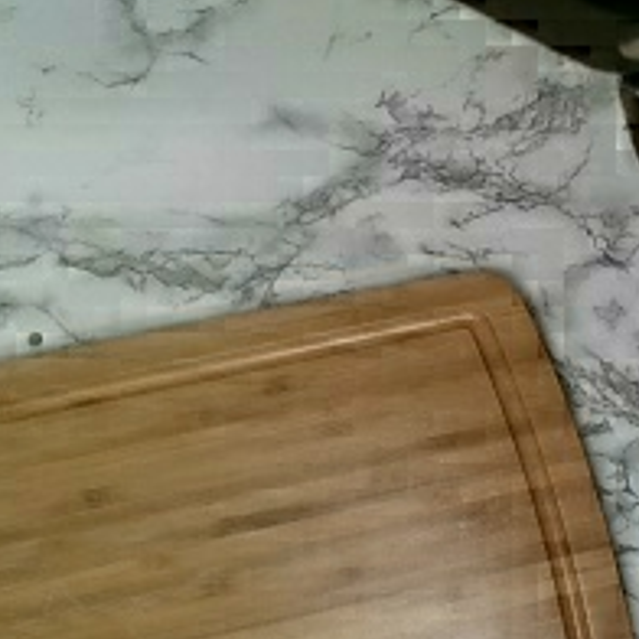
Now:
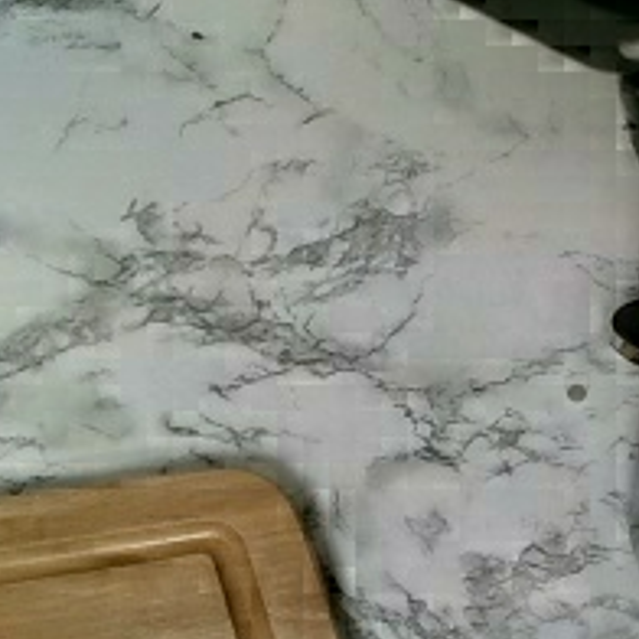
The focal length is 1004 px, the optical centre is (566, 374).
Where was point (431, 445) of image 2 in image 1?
[608, 254]
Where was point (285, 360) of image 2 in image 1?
[499, 199]
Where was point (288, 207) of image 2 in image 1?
[490, 88]
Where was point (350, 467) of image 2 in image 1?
[552, 273]
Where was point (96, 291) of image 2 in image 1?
[365, 159]
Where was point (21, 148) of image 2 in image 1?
[301, 60]
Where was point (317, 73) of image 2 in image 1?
out of view
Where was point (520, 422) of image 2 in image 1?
out of view
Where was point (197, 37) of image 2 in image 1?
out of view
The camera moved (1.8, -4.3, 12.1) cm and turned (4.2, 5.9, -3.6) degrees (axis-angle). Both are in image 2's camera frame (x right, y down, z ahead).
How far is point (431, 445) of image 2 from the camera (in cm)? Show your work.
Same point in image 1: (608, 254)
Lens distortion: small
Corrected for the turn = (608, 254) rotated by (-4.2, -5.9, 3.6) degrees = (510, 328)
Shift in y = 328 - 445 = -117 px
Pixels from centre = 328 - 374 = -46 px
Depth = (focal length · move down - pixels from centre · move ahead) / shift = (1004 · (-4.3) - (-46) · 12.1) / (-117) = (-4317.2 - (-556.6)) / (-117) = -3760.6 / (-117) = 32.1 cm
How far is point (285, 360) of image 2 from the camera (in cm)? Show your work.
Same point in image 1: (499, 199)
Lens distortion: small
Corrected for the turn = (499, 199) rotated by (-4.2, -5.9, 3.6) degrees = (404, 265)
Shift in x = 404 - 285 = 119 px
Pixels from centre = 404 - 566 = -162 px
Depth = (focal length · move right - pixels from centre · move ahead) / shift = (1004 · 1.8 - (-162) · 12.1) / 119 = (1807.2 - (-1960.2)) / 119 = 3767.4 / 119 = 31.7 cm
